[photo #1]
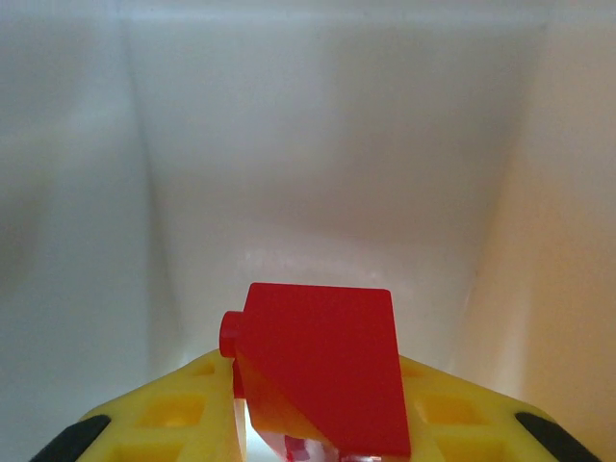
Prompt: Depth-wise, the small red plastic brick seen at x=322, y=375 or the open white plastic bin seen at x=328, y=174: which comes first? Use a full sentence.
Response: Looking at the small red plastic brick seen at x=322, y=375 and the open white plastic bin seen at x=328, y=174, what sits nearer the lens is the small red plastic brick.

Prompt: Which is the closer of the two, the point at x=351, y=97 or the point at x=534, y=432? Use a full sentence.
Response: Depth-wise, of the point at x=351, y=97 and the point at x=534, y=432, the nearer is the point at x=534, y=432.

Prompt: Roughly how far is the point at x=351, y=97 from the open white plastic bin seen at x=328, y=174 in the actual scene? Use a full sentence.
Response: The direct distance between the point at x=351, y=97 and the open white plastic bin seen at x=328, y=174 works out to 2.1 cm.

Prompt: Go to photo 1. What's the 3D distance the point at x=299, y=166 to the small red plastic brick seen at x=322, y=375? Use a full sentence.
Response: The small red plastic brick seen at x=322, y=375 lies at a distance from the point at x=299, y=166 of about 5.7 cm.

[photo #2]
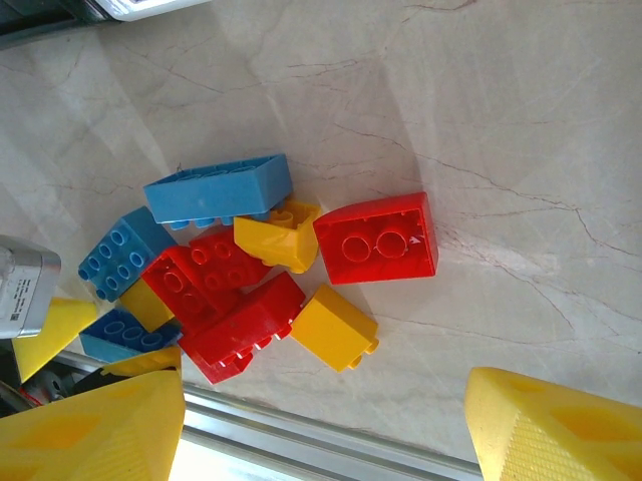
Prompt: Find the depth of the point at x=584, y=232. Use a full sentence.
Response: The distance between the camera and the point at x=584, y=232 comes out to 15.8 cm.

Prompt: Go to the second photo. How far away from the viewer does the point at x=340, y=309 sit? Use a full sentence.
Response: The distance between the lens and the point at x=340, y=309 is 20.6 cm.

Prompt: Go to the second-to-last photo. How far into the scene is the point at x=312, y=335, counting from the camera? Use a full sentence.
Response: Along the camera's viewing axis, the point at x=312, y=335 is 7.4 cm out.

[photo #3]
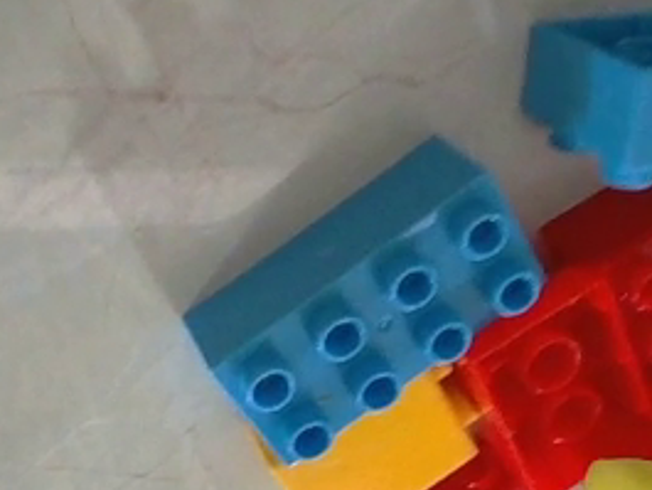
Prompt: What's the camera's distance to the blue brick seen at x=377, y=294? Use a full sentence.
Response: Along the camera's viewing axis, the blue brick seen at x=377, y=294 is 18.6 cm out.

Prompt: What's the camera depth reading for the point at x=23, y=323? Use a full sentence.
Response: The point at x=23, y=323 is at a depth of 18.1 cm.

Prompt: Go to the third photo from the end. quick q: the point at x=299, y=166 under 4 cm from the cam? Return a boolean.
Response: False

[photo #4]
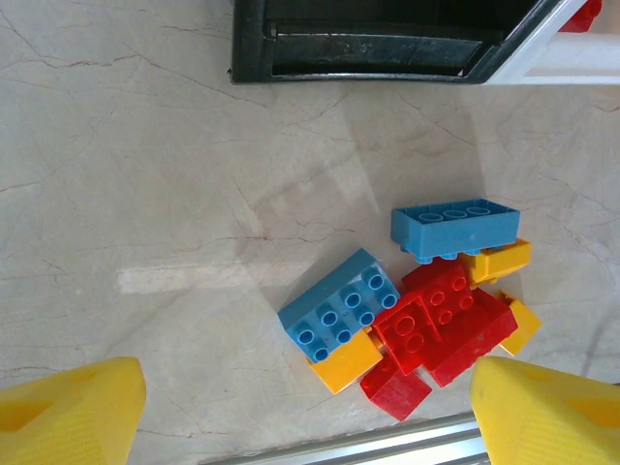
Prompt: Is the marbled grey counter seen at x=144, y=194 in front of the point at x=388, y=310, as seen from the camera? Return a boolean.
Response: True

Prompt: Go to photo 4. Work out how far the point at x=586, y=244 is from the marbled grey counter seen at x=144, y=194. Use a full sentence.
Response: From the point at x=586, y=244 to the marbled grey counter seen at x=144, y=194 it is 30.4 cm.

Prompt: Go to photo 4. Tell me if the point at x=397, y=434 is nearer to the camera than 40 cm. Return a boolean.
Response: True

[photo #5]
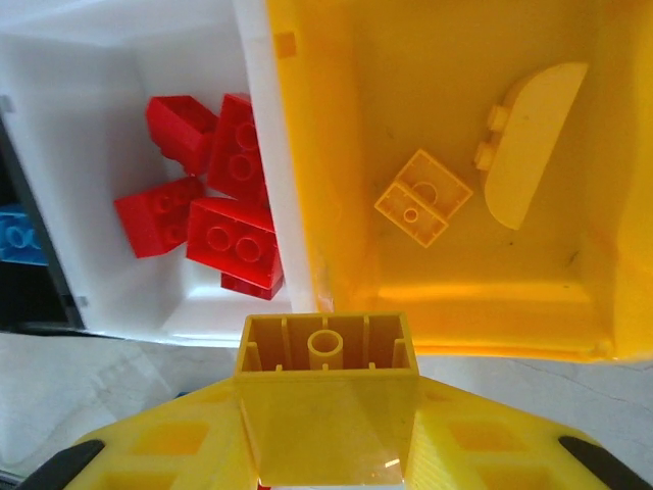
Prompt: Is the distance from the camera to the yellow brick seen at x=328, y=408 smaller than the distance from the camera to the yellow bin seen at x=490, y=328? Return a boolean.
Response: True

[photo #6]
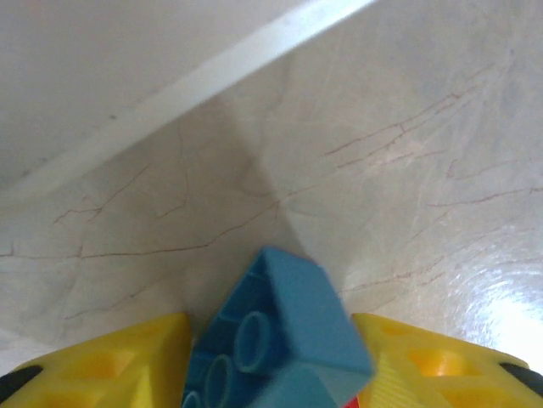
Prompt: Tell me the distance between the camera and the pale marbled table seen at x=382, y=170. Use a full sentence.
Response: The pale marbled table seen at x=382, y=170 is at a depth of 7.8 cm.

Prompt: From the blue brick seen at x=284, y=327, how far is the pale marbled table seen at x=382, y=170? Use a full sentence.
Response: Going straight from the blue brick seen at x=284, y=327 to the pale marbled table seen at x=382, y=170 covers 4.2 cm.

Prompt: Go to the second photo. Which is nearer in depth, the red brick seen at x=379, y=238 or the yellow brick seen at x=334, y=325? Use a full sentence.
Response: The nearer to the camera, of the red brick seen at x=379, y=238 and the yellow brick seen at x=334, y=325, is the red brick.

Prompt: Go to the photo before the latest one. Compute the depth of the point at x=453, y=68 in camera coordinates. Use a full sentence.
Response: The point at x=453, y=68 has a depth from the camera of 17.7 cm.

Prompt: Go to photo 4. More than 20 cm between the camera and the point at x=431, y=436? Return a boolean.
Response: True

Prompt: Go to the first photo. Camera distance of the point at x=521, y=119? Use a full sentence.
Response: The camera is separated from the point at x=521, y=119 by 9.0 cm.

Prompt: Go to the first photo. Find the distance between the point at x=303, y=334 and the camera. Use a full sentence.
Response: Seen from the camera, the point at x=303, y=334 lies at a depth of 7.4 cm.

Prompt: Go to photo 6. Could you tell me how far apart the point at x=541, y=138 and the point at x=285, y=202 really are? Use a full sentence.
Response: A straight line from the point at x=541, y=138 to the point at x=285, y=202 would be 6.3 cm long.

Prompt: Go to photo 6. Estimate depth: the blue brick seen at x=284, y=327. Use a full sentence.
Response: The estimated depth of the blue brick seen at x=284, y=327 from the camera is 6.2 cm.

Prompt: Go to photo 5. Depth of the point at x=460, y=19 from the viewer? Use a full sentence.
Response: The point at x=460, y=19 appears at a camera distance of 16.9 cm.

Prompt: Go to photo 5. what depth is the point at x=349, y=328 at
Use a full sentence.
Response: The camera depth at the point at x=349, y=328 is 8.8 cm.

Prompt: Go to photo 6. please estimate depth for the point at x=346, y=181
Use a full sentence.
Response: The point at x=346, y=181 has a depth from the camera of 7.8 cm.

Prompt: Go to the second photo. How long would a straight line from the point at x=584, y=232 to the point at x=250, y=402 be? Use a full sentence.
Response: The point at x=584, y=232 and the point at x=250, y=402 sit about 23.0 cm from each other.

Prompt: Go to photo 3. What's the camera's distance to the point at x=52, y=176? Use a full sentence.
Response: Seen from the camera, the point at x=52, y=176 lies at a depth of 16.9 cm.

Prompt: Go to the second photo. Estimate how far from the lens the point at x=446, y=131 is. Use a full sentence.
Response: The picture puts the point at x=446, y=131 at a depth of 16.1 cm.

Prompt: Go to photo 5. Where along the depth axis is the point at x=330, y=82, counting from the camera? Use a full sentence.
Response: The point at x=330, y=82 appears at a camera distance of 14.6 cm.

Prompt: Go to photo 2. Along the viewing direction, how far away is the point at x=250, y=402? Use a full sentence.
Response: In camera coordinates, the point at x=250, y=402 has a depth of 27.9 cm.

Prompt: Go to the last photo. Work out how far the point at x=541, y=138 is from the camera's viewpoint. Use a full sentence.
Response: As far as I can tell, the point at x=541, y=138 is 7.8 cm from the camera.

